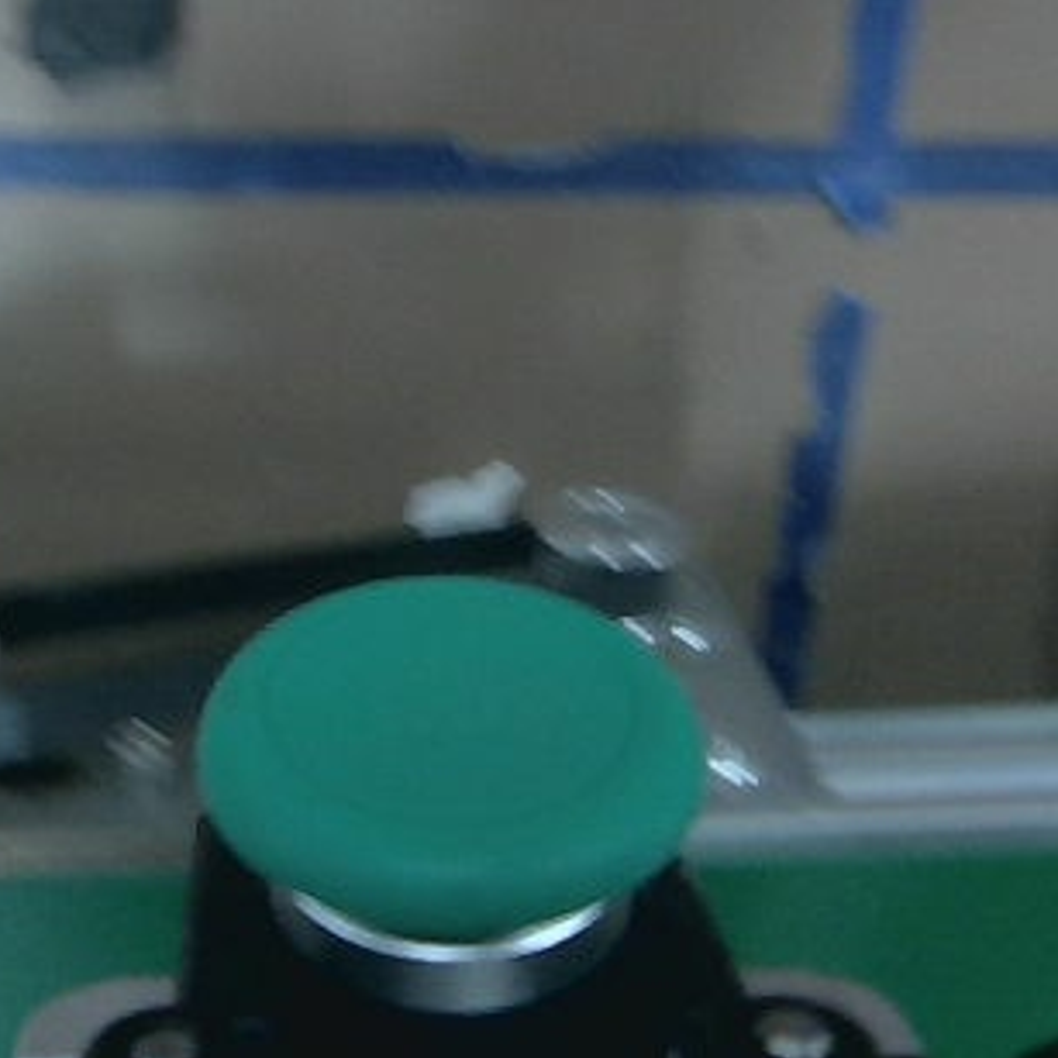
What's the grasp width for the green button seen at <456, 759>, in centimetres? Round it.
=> 4
